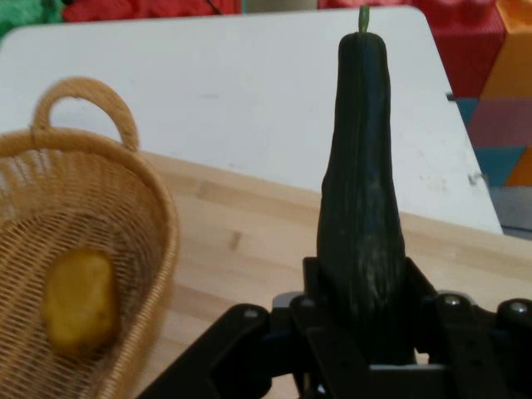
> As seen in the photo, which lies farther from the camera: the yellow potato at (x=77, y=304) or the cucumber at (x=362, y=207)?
The farther one is the yellow potato.
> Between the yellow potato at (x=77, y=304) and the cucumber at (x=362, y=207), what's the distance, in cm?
I'd say 28.9 cm.
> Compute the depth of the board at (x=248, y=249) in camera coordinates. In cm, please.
Maybe 47.8 cm.
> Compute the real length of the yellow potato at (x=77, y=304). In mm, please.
I'd put the yellow potato at (x=77, y=304) at 87 mm.
